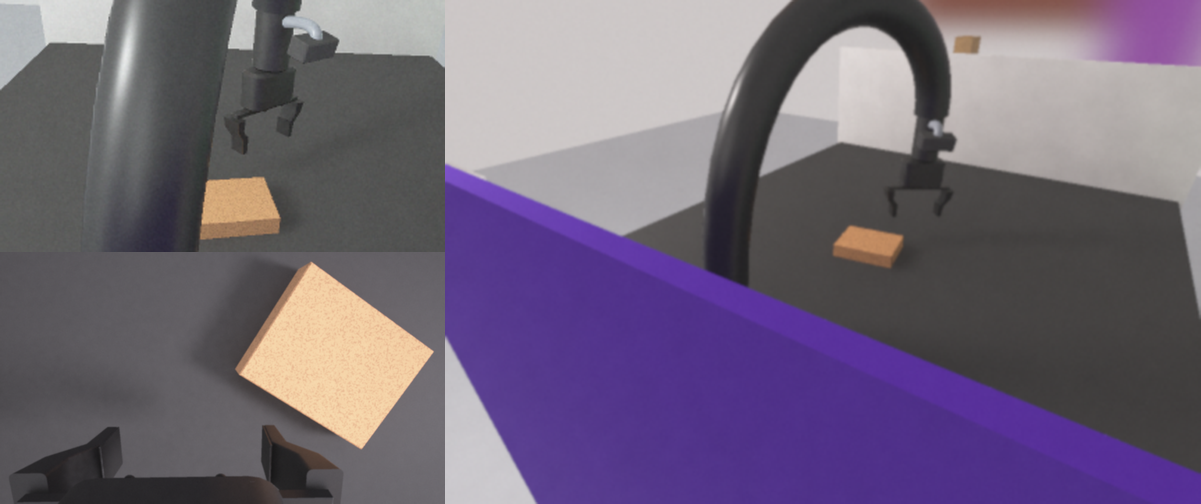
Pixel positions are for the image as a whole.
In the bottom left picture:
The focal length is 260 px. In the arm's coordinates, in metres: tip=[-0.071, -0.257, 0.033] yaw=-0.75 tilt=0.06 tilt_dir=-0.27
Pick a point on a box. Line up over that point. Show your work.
Box: at (332, 356)
Spot straight below the gripper: (194, 416)
Gap right in the image ≈ 0.096 m
Gap up in the image ≈ 0.048 m
Image right, in the arm's axes = (cos(yaw), sin(yaw)) = (cos(-0.75), sin(-0.75)) = (0.732, -0.682)
Image up, in the arm's axes = (-sin(yaw), cos(yaw)) = (0.682, 0.732)
Move = gap right × image right + gap up × image up = 0.096 × (0.732, -0.682) + 0.048 × (0.682, 0.732) = (0.103, -0.030) m
Target = tip + move = (-0.071, -0.257) + (0.103, -0.030) = (0.032, -0.287) m
Distance to move = √(0.103² + (-0.030)²) = 0.107 m
Lined up to begin with (within 0.02 m)? 0.107 ≥ 0.02, so no
